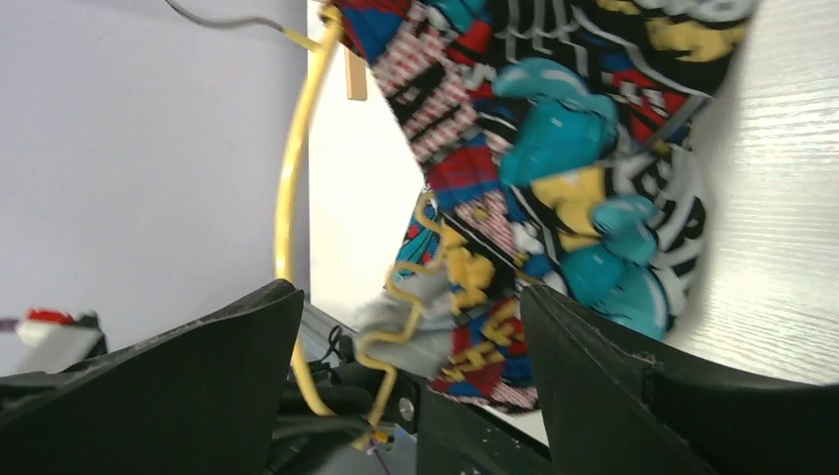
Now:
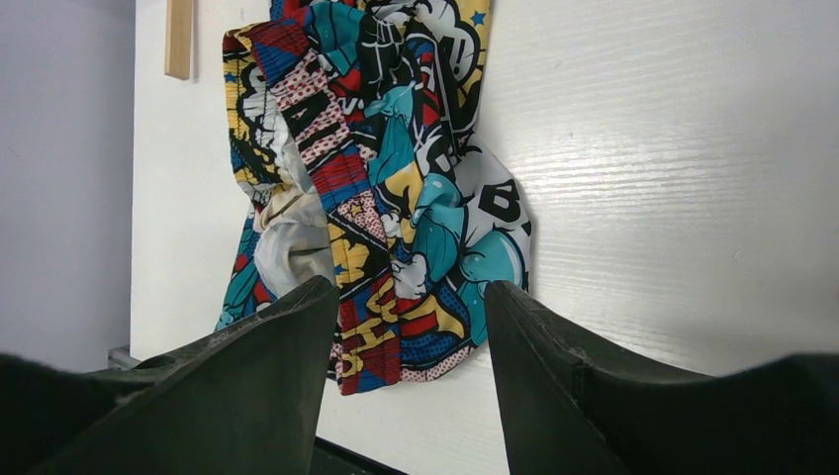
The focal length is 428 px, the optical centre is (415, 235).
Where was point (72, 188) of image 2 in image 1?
[266, 170]
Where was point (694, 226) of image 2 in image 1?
out of view
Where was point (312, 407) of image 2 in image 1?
on the gripper
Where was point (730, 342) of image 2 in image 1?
out of view
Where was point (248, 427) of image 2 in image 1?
on the gripper
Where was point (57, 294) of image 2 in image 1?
[259, 253]
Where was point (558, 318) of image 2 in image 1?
on the gripper
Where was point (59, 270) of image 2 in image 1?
[260, 235]
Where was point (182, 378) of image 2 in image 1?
on the gripper
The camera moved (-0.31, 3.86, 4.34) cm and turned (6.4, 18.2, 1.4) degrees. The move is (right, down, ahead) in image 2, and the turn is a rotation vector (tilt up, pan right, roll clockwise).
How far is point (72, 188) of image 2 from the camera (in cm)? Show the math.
Same point in image 1: (266, 170)
Lens distortion: small
Without the rotation = (266, 170) rotated by (-6.4, -18.2, -1.4) degrees = (89, 217)
Parallax in y = 217 - 188 = 29 px
Pixels from centre = 217 - 235 = -18 px
Depth = (focal length * move down - pixels from centre * move ahead) / parallax = (428 * 3.86 - (-18) * 4.34) / 29 = (1652.08 - (-78.12)) / 29 = 1730.2 / 29 = 59.7 cm
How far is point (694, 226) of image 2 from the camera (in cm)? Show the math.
Same point in image 1: out of view, so can't triangulate
Depth: about 23.1 cm
